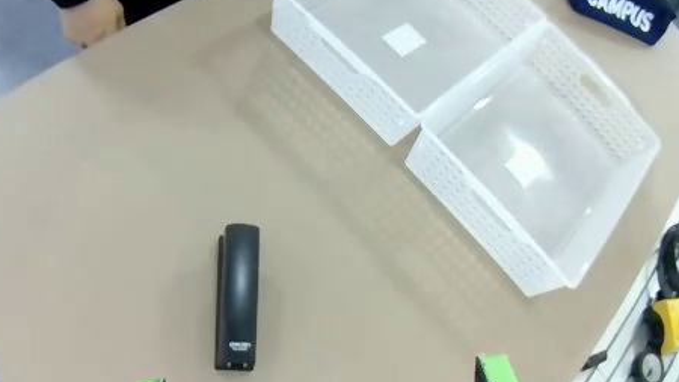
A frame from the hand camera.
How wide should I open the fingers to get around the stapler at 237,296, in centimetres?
3.4

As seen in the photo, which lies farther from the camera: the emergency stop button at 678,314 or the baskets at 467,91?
emergency stop button

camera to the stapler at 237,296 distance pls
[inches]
16.6

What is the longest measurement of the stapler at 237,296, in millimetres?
117

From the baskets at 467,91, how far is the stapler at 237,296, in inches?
12.8

